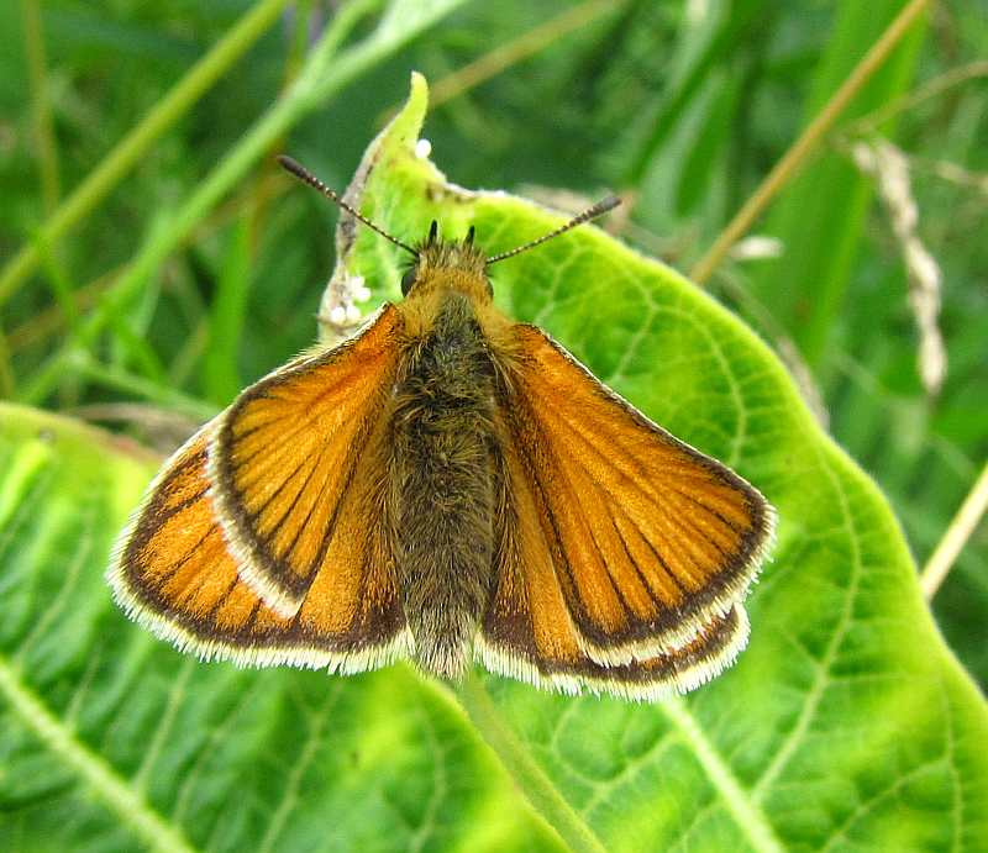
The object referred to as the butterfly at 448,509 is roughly 2.3 cm long.
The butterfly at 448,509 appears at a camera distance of 6.7 cm.
